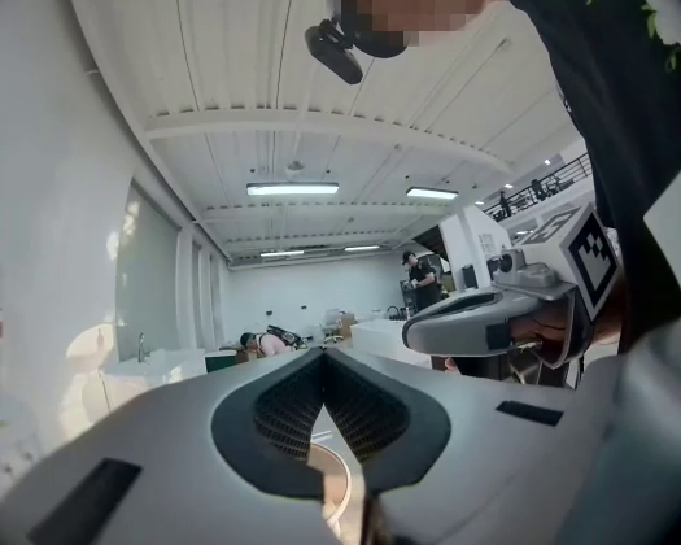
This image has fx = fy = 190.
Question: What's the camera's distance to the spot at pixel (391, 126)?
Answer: 1869 millimeters.

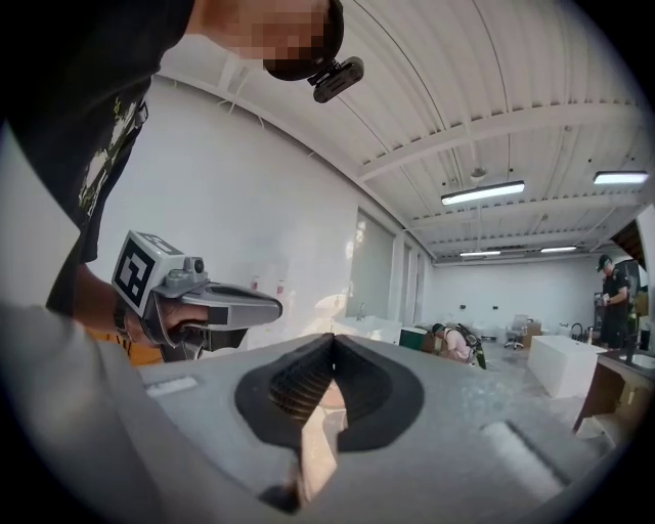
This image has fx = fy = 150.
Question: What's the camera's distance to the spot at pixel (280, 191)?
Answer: 1488 millimeters.

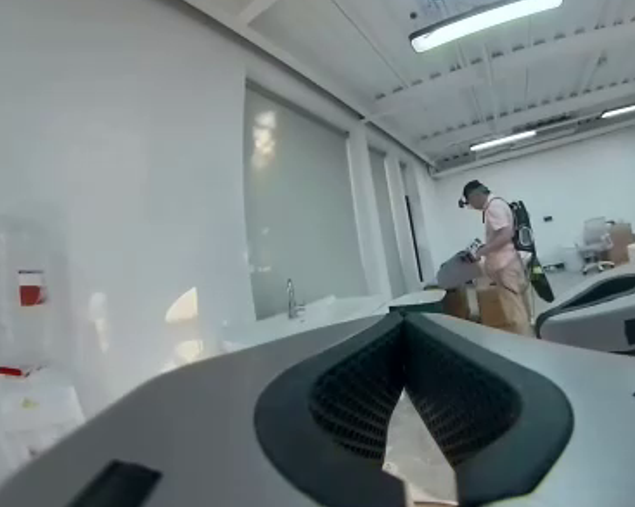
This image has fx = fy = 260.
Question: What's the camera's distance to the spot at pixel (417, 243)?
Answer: 4169 millimeters.

